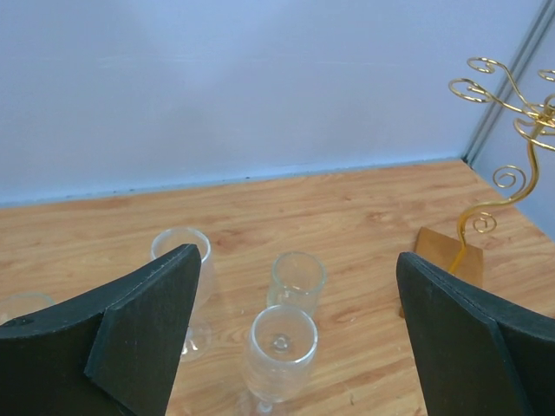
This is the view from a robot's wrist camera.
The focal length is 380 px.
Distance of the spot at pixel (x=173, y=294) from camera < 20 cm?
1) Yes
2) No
1
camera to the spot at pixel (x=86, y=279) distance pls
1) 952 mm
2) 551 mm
2
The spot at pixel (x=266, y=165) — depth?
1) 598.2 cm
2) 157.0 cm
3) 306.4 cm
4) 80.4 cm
4
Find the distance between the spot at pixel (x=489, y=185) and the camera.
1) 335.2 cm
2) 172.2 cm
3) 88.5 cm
3
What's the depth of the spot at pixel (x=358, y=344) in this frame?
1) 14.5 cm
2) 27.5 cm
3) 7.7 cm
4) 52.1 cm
4
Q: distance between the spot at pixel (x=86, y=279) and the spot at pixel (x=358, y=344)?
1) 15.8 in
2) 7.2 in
1
